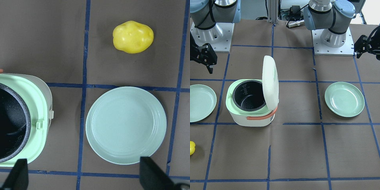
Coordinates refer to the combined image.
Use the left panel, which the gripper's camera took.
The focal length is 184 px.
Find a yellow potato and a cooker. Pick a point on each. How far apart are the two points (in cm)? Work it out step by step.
Yellow potato: at (133, 36), depth ≈ 40.2 cm
Cooker: at (41, 95), depth ≈ 30.3 cm
Offset in the image plane ≈ 22.7 cm
Depth offset = 40.2 − 30.3 = 9.9 cm
Distance = √(offset in the image plane² + depth offset²) = √(22.7² + 9.9²) = 24.8 cm
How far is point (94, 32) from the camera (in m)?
0.45
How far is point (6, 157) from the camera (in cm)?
30.1
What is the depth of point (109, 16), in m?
0.44
